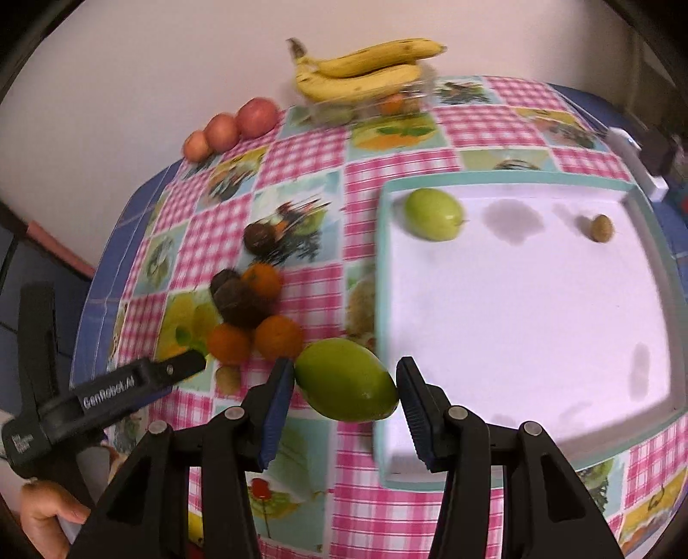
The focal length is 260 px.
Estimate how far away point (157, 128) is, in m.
0.416
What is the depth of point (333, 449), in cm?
16.8
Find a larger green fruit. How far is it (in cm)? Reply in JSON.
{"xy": [345, 383], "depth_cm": 10.3}
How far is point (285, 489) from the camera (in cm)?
16.1
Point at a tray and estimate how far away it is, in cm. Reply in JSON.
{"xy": [536, 321], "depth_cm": 15.3}
